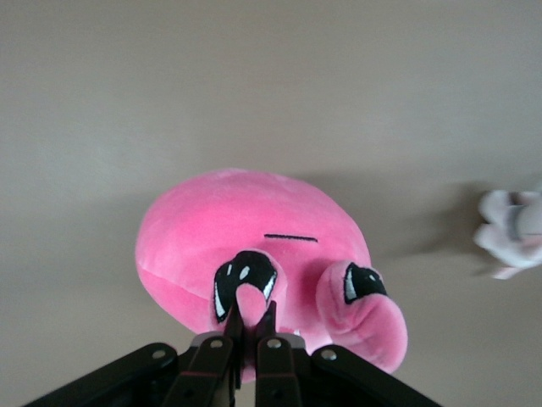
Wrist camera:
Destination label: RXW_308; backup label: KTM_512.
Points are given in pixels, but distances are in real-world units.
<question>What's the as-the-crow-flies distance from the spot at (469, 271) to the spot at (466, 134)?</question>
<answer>22.5 centimetres</answer>
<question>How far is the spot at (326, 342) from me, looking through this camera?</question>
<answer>18.4 centimetres</answer>
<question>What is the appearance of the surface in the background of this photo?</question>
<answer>The background is a plain, smooth, greyish-beige surface.</answer>
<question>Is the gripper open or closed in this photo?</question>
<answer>The gripper appears to be closed, with its fingers pinched together.</answer>
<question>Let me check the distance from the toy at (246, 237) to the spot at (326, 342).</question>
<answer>7.5 centimetres</answer>
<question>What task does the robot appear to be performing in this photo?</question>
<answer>The robot appears to be grasping a pink plush object with its gripper.</answer>
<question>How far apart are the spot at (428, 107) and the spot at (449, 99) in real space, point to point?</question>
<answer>3.4 centimetres</answer>
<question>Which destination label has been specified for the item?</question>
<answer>The specified destination label is RXW_308.</answer>
